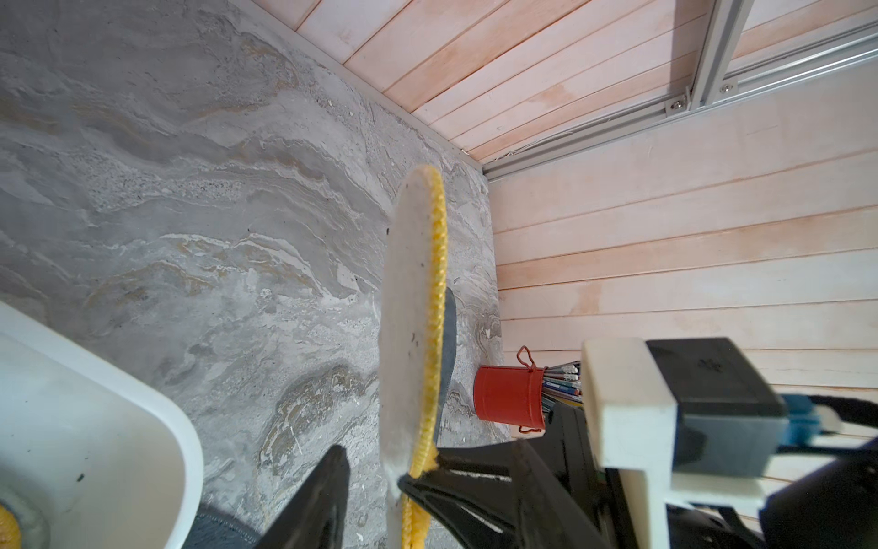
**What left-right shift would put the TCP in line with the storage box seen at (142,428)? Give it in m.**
The arm's lateral step to align the jaws with the storage box seen at (142,428) is 0.142 meters to the left.

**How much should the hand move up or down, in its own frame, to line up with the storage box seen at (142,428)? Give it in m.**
The up/down offset of the storage box seen at (142,428) from the tool axis, in gripper coordinates, is 0.041 meters down.

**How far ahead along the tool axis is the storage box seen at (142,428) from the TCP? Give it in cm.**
Along the gripper's pointing direction, the storage box seen at (142,428) lies ahead of the fingertips by 4.2 centimeters.

